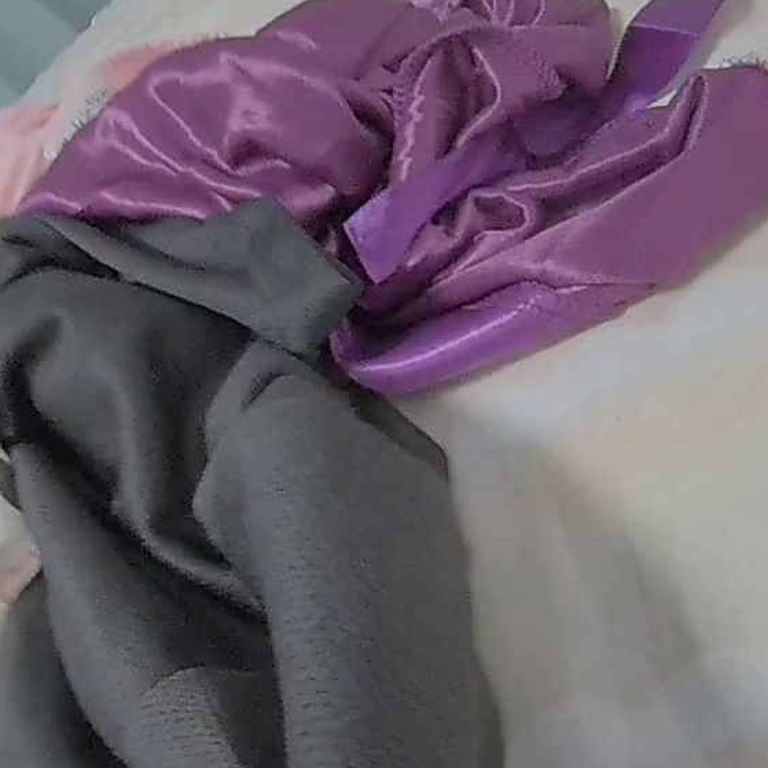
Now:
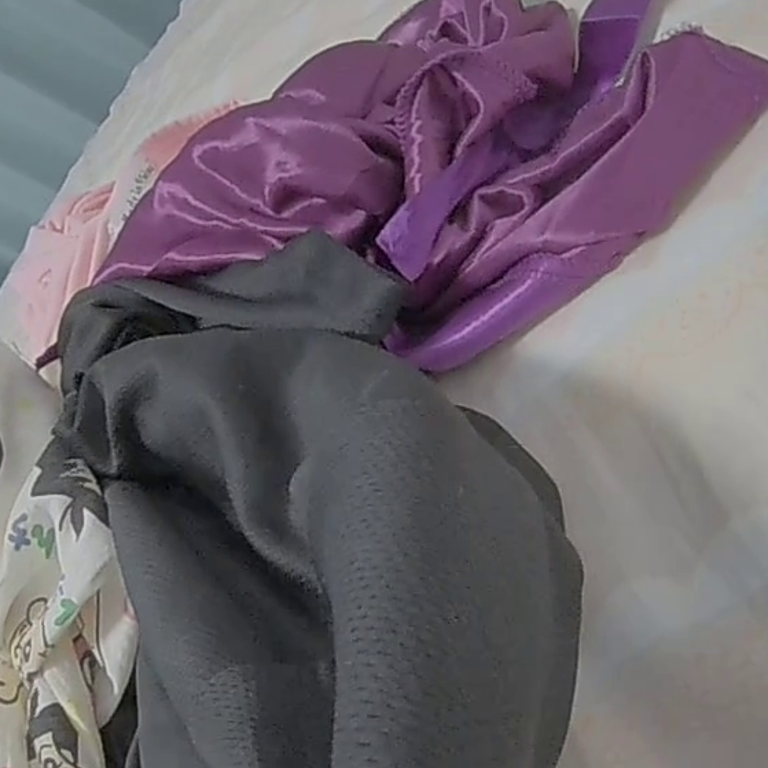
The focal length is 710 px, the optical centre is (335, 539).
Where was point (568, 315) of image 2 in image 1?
[552, 360]
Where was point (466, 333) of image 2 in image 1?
[430, 355]
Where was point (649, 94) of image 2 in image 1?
[695, 125]
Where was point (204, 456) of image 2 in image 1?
[96, 437]
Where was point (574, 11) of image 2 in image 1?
[621, 13]
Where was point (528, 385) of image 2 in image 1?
[490, 435]
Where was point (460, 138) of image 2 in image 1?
[465, 127]
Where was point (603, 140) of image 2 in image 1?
[632, 167]
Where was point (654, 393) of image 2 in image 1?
[639, 477]
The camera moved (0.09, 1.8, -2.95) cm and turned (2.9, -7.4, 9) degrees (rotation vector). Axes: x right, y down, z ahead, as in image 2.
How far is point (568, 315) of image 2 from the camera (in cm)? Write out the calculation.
Same point in image 1: (552, 360)
Lens distortion: too large to triangulate
Depth by eye ≈ 18.5 cm
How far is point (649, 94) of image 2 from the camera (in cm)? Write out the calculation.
Same point in image 1: (695, 125)
Lens distortion: too large to triangulate
Depth by eye ≈ 16.8 cm
